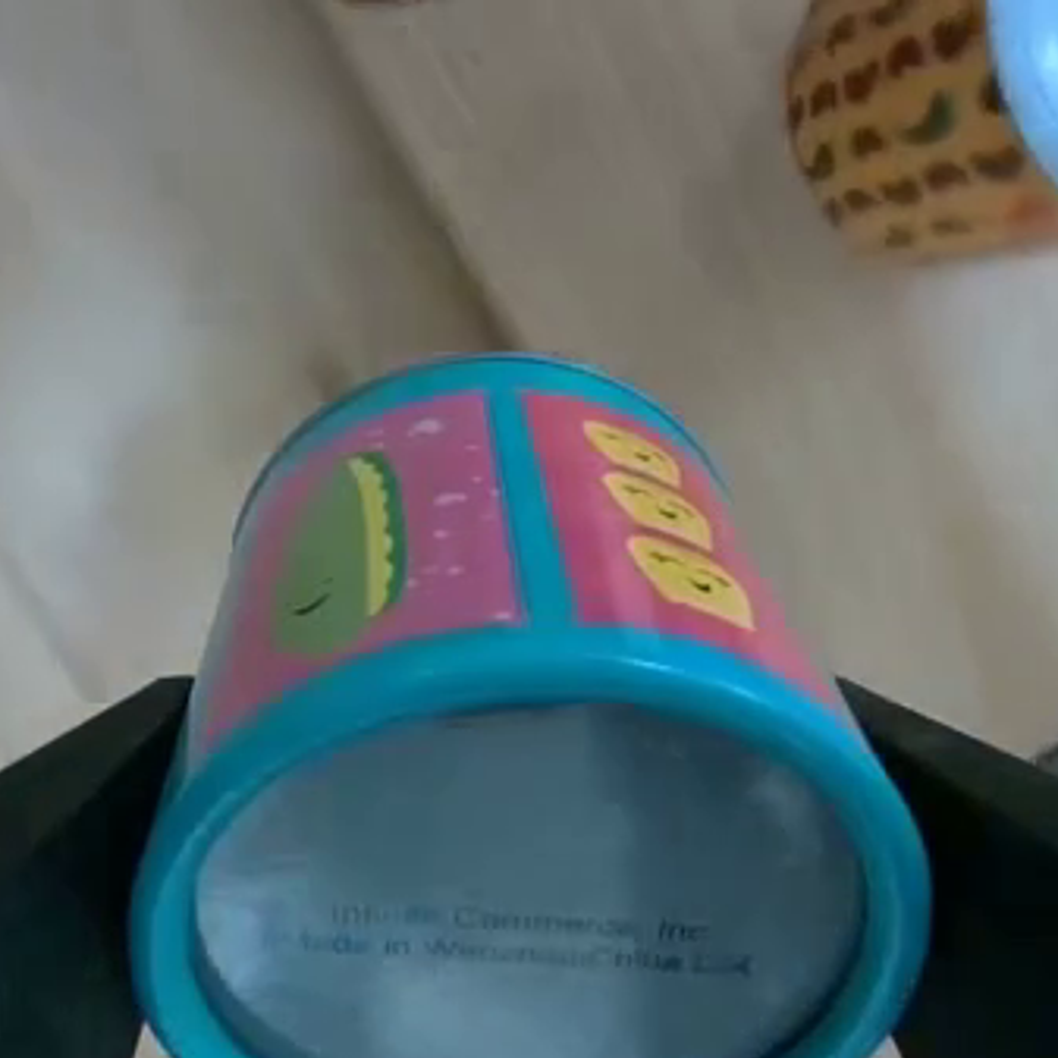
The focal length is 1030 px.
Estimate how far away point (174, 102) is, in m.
0.222
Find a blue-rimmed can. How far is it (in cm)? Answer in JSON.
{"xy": [535, 893], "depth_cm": 8.6}
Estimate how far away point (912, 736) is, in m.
0.088
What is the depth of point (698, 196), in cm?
19.3
